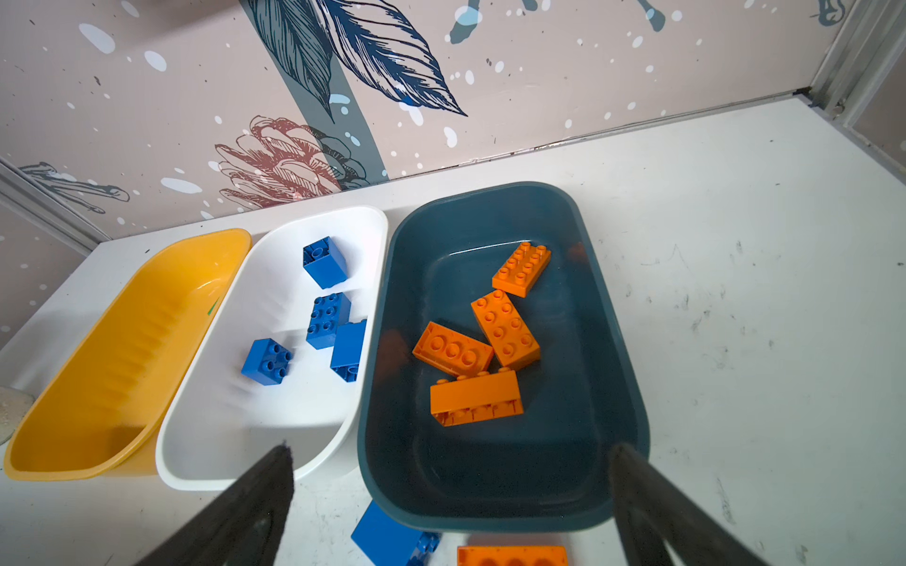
Along the approach vector, what's the offset from the TCP to the teal tub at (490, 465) (m)? Roughly is fine. Leave out the unit.
Answer:
0.08
You're looking through the wrist camera. How would you move to aim straight at the teal tub (m)? Roughly is fine. Leave out the unit. Positive means right and down.
Answer:
[0.03, 0.12]
